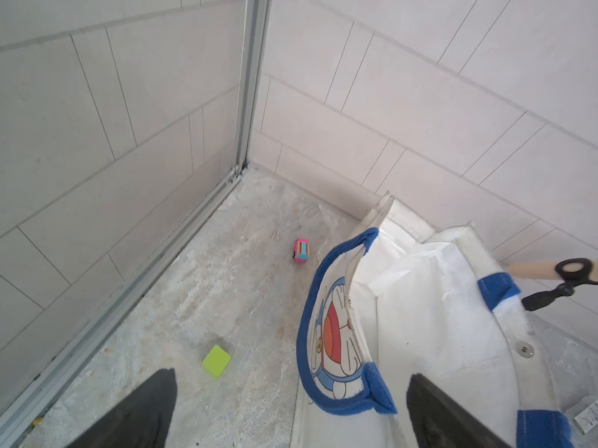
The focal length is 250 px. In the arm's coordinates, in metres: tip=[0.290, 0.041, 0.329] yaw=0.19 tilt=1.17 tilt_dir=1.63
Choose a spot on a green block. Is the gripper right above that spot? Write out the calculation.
Green block: at (216, 361)
Spot straight below the gripper: (228, 428)
Gap right in the picture ≈ -0.030 m
Gap up in the picture ≈ 0.068 m
Picture right, in the arm's axes = (cos(yaw), sin(yaw)) = (cos(0.19), sin(0.19)) = (0.982, 0.189)
Picture up, in the arm's axes = (-sin(yaw), cos(yaw)) = (-0.189, 0.982)
Move = gap right * picture right + gap up * picture up = -0.030 * (0.982, 0.189) + 0.068 * (-0.189, 0.982) = (-0.042, 0.061) m
Goal = tip + move = (0.290, 0.041) + (-0.042, 0.061) = (0.248, 0.102) m
Distance to move = sqrt((-0.042)^2 + 0.061^2) = 0.074 m
Lined up (within 0.02 m)? 0.074 >= 0.02, so no
